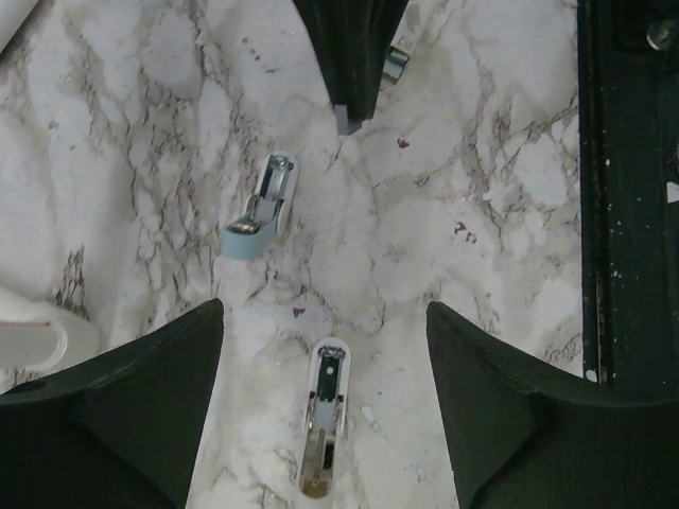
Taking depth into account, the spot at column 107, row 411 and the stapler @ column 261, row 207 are 23.0 cm apart.
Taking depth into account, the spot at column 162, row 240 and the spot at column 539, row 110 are 31.3 cm apart.
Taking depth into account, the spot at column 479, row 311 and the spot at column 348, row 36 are 22.0 cm apart.
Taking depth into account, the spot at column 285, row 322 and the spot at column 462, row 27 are 28.1 cm apart.
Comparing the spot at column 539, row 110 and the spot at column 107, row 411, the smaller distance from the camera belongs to the spot at column 107, row 411.
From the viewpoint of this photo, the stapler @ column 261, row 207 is 29.6 cm away.
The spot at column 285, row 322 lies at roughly 30.3 cm from the camera.
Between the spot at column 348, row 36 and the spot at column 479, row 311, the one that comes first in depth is the spot at column 348, row 36.
